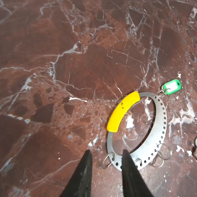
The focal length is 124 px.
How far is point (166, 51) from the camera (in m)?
0.281
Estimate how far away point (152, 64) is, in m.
0.257
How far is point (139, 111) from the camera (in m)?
0.217
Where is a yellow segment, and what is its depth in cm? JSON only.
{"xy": [122, 111], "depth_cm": 20.1}
